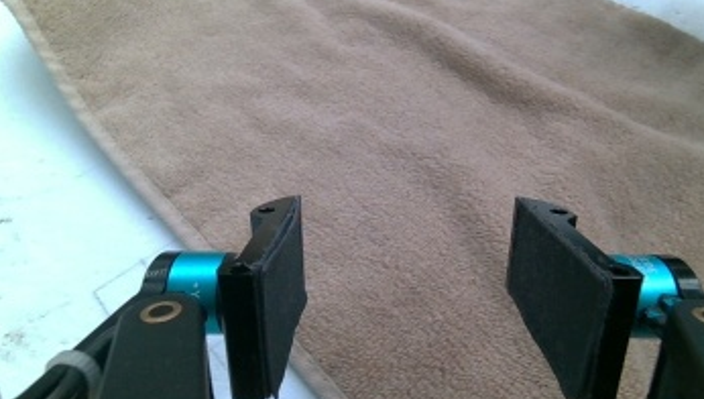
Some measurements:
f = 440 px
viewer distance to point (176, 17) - 28 cm.
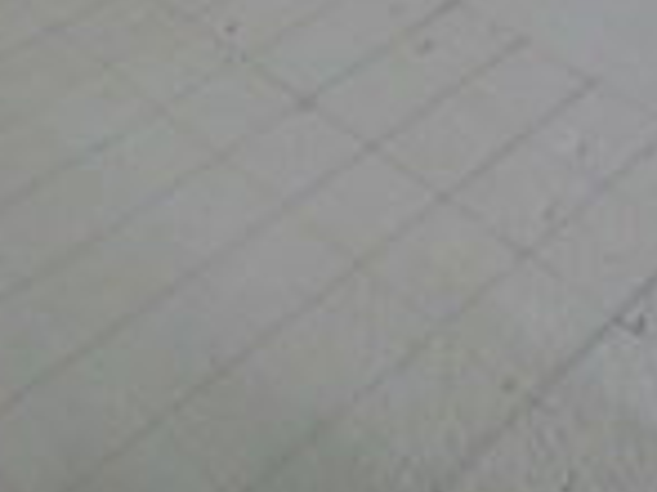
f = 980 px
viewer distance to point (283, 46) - 22 cm.
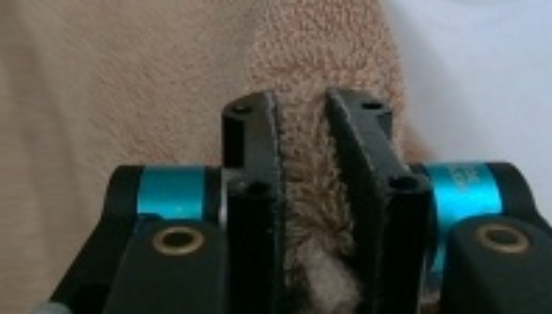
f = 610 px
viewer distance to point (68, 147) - 21 cm.
